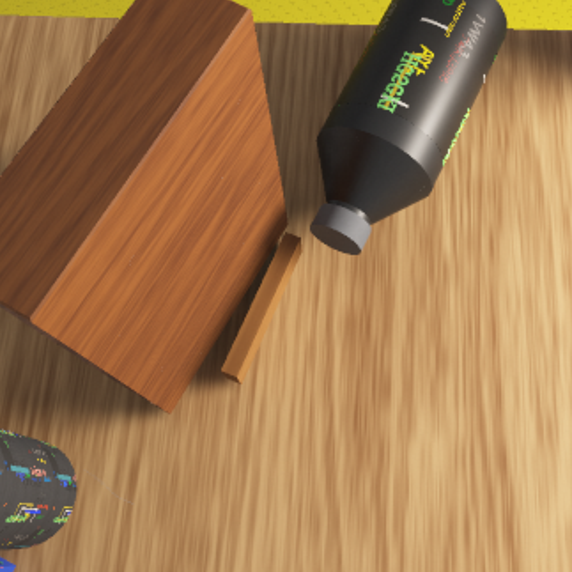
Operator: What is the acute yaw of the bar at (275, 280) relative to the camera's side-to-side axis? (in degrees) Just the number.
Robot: 66
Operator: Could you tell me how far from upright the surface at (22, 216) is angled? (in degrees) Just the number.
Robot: 90
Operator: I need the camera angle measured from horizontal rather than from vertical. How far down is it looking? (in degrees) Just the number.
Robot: 72
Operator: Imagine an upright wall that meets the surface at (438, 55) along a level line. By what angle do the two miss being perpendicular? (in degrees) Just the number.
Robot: 16
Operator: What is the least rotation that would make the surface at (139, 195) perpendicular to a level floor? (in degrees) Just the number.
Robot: 0
